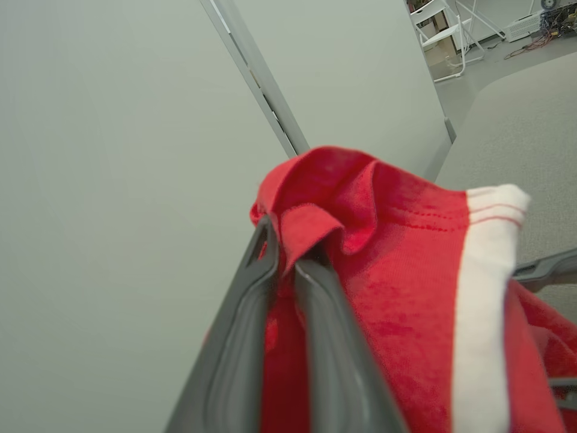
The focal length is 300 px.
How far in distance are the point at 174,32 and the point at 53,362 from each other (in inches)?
22.44

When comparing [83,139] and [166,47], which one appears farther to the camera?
[166,47]

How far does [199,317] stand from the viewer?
21.41 inches

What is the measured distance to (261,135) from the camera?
0.655m

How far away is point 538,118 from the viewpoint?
0.736 meters

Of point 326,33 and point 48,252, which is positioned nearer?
point 48,252

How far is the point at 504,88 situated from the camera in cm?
105.0

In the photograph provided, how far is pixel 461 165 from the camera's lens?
76.4 cm

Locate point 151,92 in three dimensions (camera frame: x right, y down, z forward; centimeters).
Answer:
(-23.6, -21.4, 48.6)

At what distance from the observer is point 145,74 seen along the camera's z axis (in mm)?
479

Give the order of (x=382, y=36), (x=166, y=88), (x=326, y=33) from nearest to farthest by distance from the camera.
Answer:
(x=166, y=88)
(x=326, y=33)
(x=382, y=36)

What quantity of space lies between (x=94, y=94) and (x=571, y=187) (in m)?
0.789

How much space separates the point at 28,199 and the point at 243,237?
0.363m

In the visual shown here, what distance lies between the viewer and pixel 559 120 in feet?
2.217

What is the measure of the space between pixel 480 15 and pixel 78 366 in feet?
14.144

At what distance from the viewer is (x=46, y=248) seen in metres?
0.384

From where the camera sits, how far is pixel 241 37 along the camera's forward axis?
59.9 cm

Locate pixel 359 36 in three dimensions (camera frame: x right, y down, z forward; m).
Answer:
(0.228, -0.578, 0.918)

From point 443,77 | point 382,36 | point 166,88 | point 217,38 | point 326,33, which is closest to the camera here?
point 166,88

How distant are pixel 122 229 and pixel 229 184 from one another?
219 mm

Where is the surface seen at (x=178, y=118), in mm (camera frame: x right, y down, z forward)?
(-200, -179, 520)

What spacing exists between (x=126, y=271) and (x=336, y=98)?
27.18 inches

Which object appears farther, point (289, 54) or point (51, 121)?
point (289, 54)
